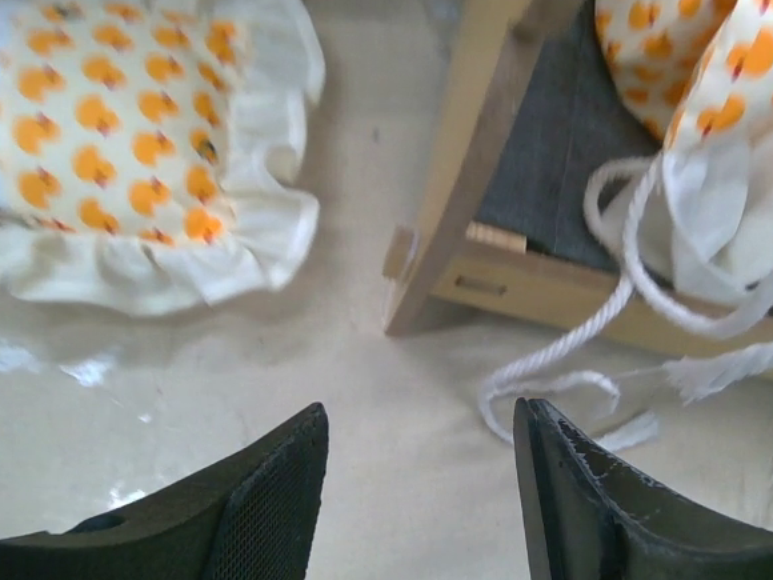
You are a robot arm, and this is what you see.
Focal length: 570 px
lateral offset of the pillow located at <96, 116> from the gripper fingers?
Left 14.5 cm
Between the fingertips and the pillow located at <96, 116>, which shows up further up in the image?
The pillow located at <96, 116>
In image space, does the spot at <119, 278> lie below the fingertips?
No
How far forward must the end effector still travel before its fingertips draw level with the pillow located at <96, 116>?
Around 14.2 cm
